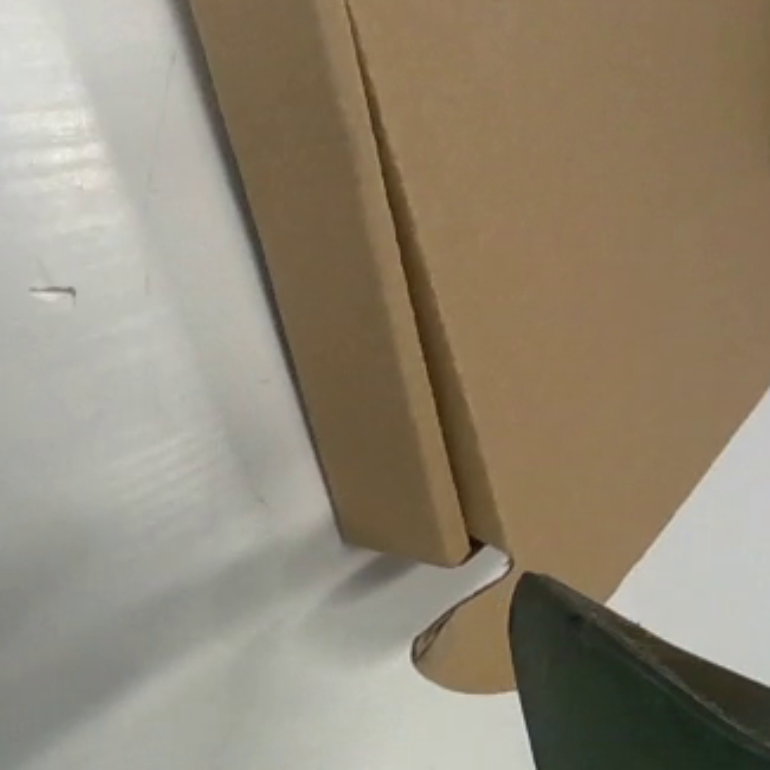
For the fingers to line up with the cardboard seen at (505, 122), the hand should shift 5.0 cm to the right.
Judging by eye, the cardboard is 18.0 cm from the camera.
